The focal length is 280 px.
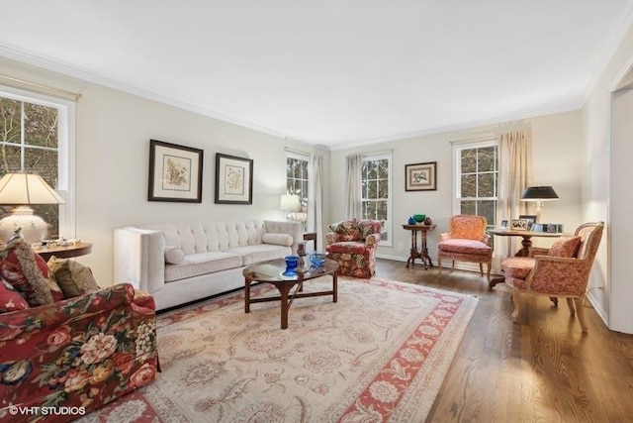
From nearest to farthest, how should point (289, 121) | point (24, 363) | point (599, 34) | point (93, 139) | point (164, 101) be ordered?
point (24, 363) → point (599, 34) → point (93, 139) → point (164, 101) → point (289, 121)

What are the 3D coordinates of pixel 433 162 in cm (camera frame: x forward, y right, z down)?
(514, 212, -88)

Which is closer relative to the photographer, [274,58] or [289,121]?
[274,58]

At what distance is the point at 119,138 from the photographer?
3.31 meters

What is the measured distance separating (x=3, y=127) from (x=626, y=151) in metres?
5.66

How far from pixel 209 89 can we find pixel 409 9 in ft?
7.99

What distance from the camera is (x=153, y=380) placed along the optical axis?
1.73 metres

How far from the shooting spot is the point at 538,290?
2613 mm

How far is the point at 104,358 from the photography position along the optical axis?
151 cm

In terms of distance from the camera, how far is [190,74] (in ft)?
10.1

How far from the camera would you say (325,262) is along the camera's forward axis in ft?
10.4

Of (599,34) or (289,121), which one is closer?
(599,34)

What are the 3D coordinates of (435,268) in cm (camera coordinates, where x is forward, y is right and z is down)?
(484, 203, 98)

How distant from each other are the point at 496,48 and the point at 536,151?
240 centimetres

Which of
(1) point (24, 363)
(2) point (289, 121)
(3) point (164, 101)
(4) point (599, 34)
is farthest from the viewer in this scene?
(2) point (289, 121)

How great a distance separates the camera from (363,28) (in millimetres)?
2262

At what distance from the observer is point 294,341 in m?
2.24

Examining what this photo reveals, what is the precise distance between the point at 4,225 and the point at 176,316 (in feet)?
4.98

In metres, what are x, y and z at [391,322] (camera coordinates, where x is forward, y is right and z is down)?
(2.62, 0.69, 1.02)

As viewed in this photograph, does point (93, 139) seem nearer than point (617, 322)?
No

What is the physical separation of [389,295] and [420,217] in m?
2.14

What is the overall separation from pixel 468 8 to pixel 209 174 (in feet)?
11.9

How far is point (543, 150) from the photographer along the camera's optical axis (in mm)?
4141
